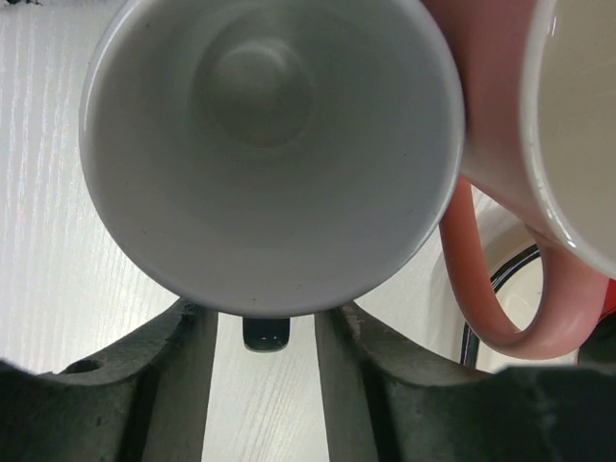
Operator: If the handle at pixel (556,332) gets towed away from the middle of the image, which side goes first, right or left?
Robot: right
Operator: Taking x to grow rightward, would the offset dx = x_object - x_centre for the salmon-pink ceramic mug at pixel (565,60) be negative or positive?
Robot: positive
Operator: If someone wants the gripper to touch the handle at pixel (556,332), which way, left or right, should they move it in the camera's view?
Robot: right
Operator: In the camera view, is neither 'the gripper is left of the salmon-pink ceramic mug at pixel (565,60)' nor 'the salmon-pink ceramic mug at pixel (565,60) is right of the gripper' false?
Robot: yes
